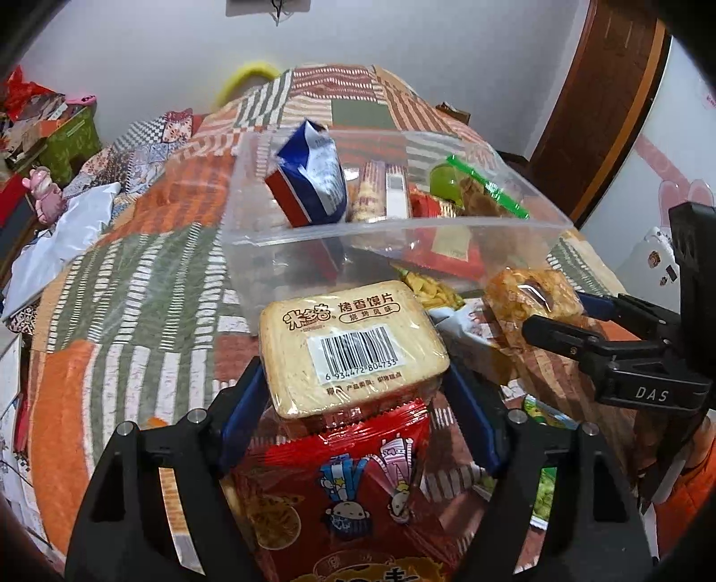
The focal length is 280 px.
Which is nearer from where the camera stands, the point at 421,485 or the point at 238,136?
the point at 421,485

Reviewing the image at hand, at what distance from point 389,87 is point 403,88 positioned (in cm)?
13.1

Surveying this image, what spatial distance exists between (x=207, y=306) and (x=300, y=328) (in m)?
0.11

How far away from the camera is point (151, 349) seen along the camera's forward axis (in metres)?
0.14

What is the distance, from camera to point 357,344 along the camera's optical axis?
0.347 feet

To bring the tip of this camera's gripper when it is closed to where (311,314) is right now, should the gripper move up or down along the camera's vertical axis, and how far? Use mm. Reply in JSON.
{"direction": "up", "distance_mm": 25}

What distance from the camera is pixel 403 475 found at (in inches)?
3.55

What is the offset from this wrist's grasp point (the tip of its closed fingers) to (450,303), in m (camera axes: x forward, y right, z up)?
(0.029, 0.055, 0.026)

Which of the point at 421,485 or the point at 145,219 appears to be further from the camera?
the point at 145,219

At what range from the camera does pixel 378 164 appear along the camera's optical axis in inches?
9.07

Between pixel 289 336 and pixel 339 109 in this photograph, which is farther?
pixel 339 109

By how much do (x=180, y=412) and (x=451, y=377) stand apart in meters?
0.15

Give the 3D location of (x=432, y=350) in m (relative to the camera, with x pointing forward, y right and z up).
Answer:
(0.107, 0.030, -0.025)

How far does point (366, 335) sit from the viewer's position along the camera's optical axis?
0.11 metres

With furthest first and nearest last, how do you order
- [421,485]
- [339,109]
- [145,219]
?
[339,109] → [145,219] → [421,485]

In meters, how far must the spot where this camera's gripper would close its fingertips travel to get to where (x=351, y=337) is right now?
0.03

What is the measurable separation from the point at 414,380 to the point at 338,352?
1.20 inches

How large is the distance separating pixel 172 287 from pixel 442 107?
1.55 metres

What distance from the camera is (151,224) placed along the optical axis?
21.3 cm

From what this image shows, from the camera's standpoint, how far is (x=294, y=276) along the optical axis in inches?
5.40

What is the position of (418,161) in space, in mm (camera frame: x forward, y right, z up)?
(279, 66, 142)

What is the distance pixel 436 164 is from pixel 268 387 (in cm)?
27.8

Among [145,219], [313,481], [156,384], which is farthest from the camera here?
[145,219]

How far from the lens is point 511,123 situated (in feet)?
5.29

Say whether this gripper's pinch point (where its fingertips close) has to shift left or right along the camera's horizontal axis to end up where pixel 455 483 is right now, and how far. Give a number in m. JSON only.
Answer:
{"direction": "right", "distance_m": 0.050}

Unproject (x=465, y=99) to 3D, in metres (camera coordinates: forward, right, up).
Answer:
(1.418, 0.711, 1.266)

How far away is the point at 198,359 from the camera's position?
0.15 meters
